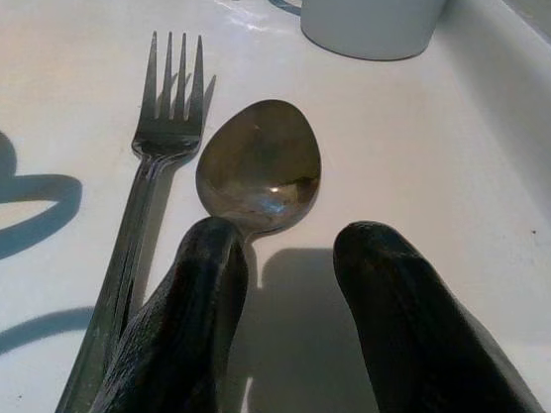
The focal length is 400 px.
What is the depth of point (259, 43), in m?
0.22
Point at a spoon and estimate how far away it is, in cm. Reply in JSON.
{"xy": [260, 170], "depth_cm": 13.7}
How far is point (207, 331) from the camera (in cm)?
6.5
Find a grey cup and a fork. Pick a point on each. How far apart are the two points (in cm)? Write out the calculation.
Grey cup: pixel (373, 15), depth ≈ 19.6 cm
Fork: pixel (158, 150), depth ≈ 14.2 cm
Gap across the image ≈ 11.8 cm
Depth gap = 19.6 − 14.2 = 5.4 cm
Total distance = √(gap across the image² + depth gap²) = √(11.8² + 5.4²) = 13.0 cm
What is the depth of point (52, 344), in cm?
9.5
